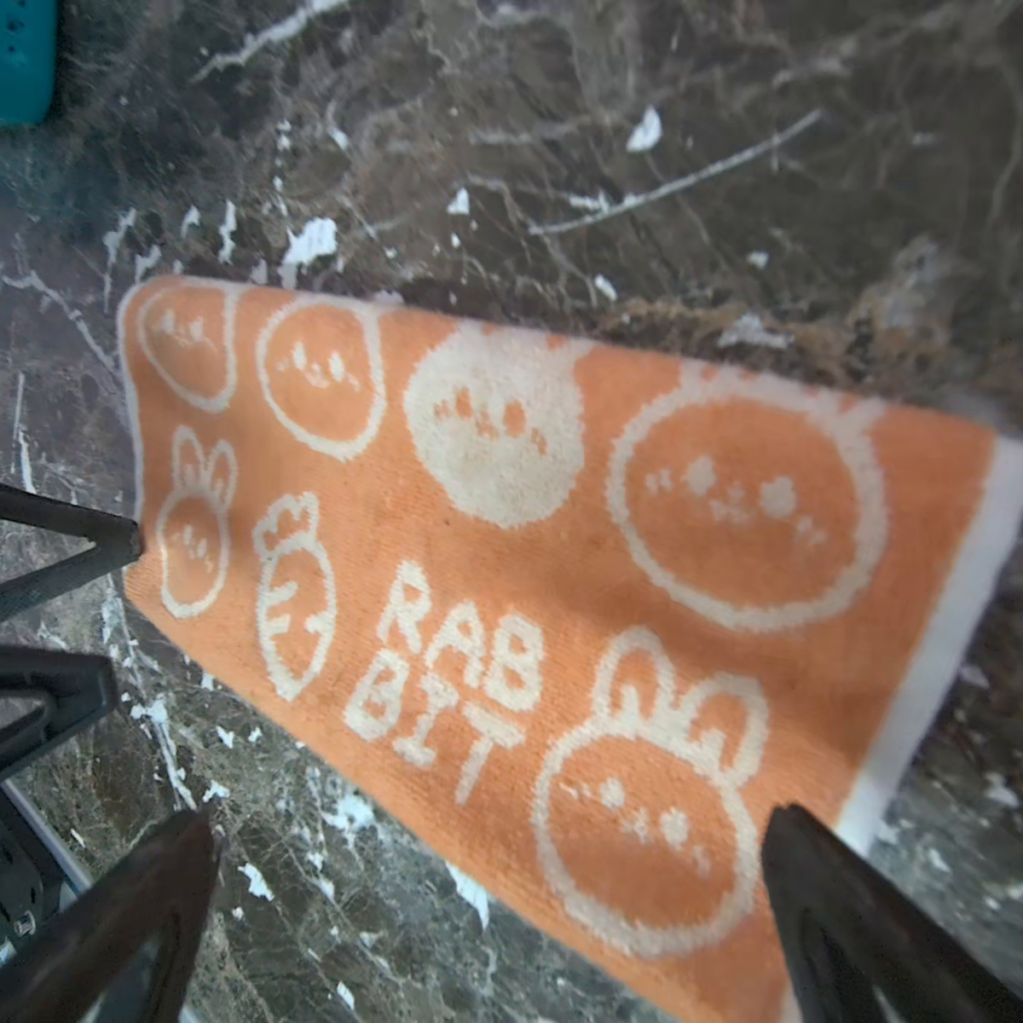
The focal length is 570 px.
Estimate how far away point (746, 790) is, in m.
0.122
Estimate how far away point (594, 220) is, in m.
0.142
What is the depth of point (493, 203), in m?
0.156
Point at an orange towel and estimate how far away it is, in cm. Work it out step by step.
Pixel: (600, 587)
Opposite edges: (468, 872), (589, 342)
Size in the image = √((589 - 468)² + (872 - 342)²) = 544 px
True size ≈ 12.3 cm
Distance = focal length · true size / size in the image = 570 · 12.3 / 544 = 12.9 cm
